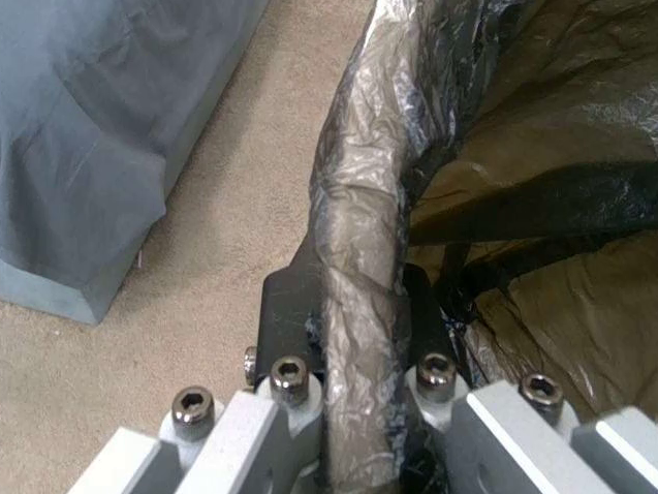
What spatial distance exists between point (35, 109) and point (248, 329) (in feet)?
1.04

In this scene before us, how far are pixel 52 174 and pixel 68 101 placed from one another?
58mm

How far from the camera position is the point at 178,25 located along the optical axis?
2.204 feet

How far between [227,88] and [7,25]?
0.45 metres

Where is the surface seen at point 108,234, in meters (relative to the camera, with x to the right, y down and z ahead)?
(-0.252, -0.011, 0.566)

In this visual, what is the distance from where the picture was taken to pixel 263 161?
0.82m

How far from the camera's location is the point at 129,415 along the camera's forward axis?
61.5 cm

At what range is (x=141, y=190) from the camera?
58.1 cm

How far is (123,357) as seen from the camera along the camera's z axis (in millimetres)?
659

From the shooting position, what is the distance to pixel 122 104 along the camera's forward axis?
566mm

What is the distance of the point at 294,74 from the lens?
934 millimetres

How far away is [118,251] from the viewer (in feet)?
1.90

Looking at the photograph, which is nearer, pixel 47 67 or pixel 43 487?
pixel 47 67

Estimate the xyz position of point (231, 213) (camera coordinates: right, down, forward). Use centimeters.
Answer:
(-14.9, -3.9, 77.1)

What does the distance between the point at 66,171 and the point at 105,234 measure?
0.08 metres

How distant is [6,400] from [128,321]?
16.7 centimetres

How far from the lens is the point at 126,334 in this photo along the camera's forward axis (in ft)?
2.22

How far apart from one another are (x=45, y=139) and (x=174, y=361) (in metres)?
0.27

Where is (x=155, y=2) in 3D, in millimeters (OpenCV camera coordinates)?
(-221, -234, 625)
